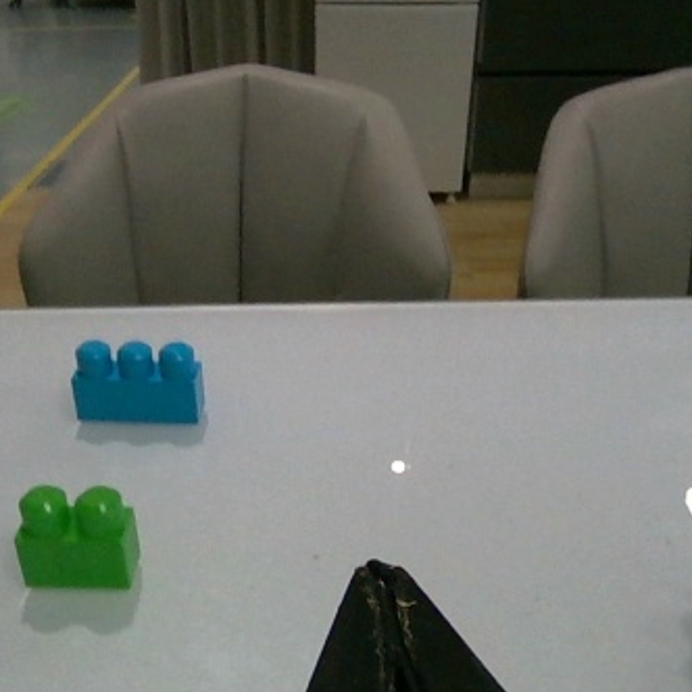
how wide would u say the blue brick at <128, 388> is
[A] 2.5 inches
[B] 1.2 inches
[A] 2.5 inches
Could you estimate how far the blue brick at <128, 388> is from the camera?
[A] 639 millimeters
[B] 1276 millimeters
[A] 639 millimeters
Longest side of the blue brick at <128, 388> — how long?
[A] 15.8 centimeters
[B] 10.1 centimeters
[B] 10.1 centimeters
